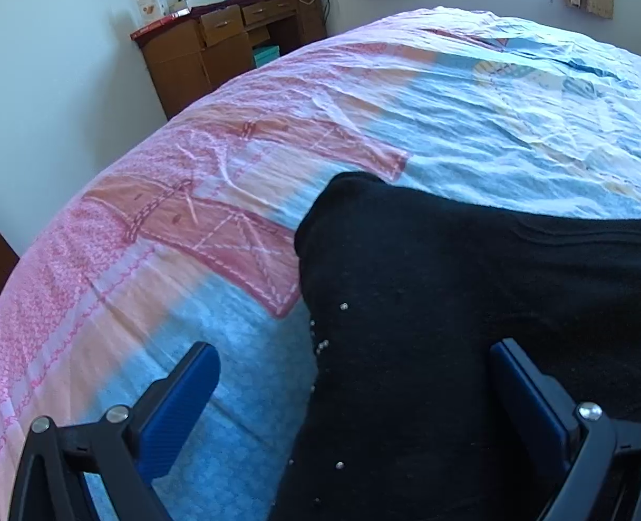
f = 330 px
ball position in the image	not found
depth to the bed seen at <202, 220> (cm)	19.0
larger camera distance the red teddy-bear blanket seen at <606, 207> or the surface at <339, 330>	not in view
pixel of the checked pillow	can't see any checked pillow
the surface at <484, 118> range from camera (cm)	24.6
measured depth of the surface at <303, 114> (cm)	26.5
